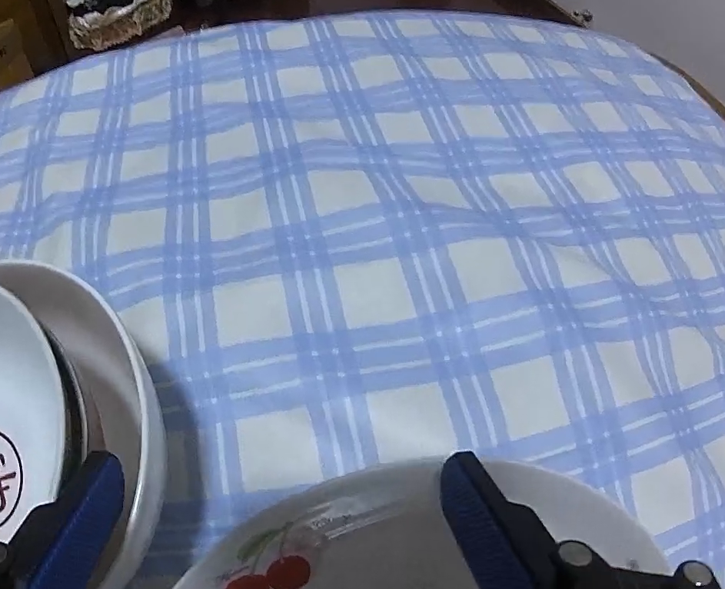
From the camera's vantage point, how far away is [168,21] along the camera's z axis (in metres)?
1.002

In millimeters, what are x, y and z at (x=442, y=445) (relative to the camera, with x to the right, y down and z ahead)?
(30, 54, 164)

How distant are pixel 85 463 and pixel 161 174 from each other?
0.185 meters

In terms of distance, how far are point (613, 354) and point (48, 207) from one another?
0.293m

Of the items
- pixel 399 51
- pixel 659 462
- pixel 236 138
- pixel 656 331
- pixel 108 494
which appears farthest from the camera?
pixel 399 51

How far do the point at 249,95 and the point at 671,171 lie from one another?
28.4 centimetres

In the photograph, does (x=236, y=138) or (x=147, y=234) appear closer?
(x=147, y=234)

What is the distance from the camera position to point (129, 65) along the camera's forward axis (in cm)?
29.1

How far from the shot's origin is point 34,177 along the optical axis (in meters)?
0.232

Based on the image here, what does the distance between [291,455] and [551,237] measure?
0.162m

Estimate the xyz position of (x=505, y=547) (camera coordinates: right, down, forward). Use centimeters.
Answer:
(2.8, 4.6, 7.7)

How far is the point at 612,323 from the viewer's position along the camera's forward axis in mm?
195

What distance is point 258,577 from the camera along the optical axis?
0.122 m

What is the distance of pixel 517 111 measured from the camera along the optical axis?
0.927ft

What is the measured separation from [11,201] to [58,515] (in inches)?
9.28

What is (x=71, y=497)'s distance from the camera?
7.5 cm

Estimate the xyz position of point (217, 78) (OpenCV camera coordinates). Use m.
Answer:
(-0.091, -0.147, 0.285)

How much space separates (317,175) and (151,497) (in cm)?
16.9

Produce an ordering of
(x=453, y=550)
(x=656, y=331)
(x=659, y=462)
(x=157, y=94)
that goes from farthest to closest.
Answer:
(x=157, y=94), (x=656, y=331), (x=659, y=462), (x=453, y=550)

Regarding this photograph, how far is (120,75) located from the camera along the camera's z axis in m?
0.287

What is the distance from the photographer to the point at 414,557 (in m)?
0.133

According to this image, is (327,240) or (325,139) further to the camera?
(325,139)

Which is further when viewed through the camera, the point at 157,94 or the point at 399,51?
the point at 399,51
